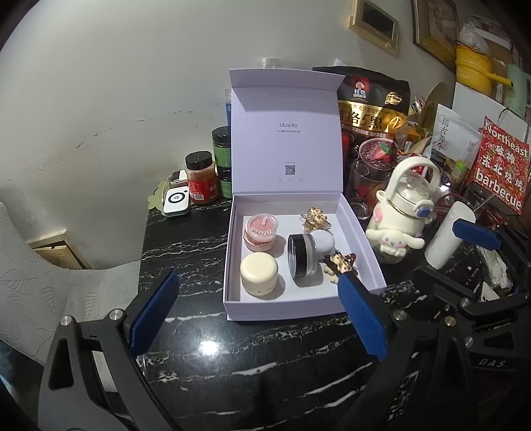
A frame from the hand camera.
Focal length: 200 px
quick one: x, y, z of the pink blush compact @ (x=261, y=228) from the camera in centimeters? axes x forward, y left, z up.

(33.1, -0.3, -2.6)

Using a camera-centered coordinate system with x forward, y left, z up, where is the red-labelled jar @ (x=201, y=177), in centimeters?

(41.8, 12.1, 7.5)

